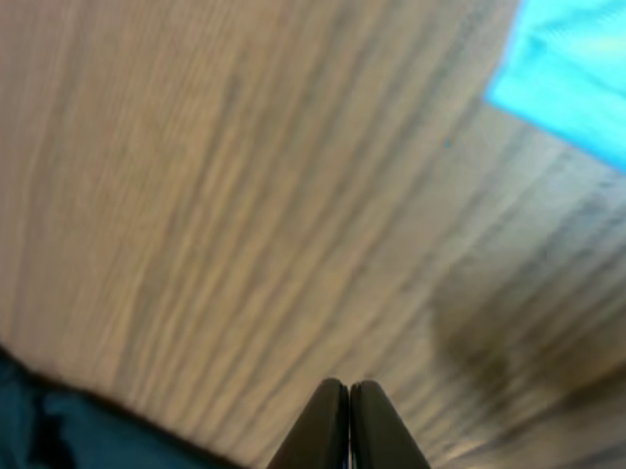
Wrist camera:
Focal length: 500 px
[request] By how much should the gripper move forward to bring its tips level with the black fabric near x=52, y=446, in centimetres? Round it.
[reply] About 14 cm along the axis.
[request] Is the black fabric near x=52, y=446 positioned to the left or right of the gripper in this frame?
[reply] Pretty sure it's left.
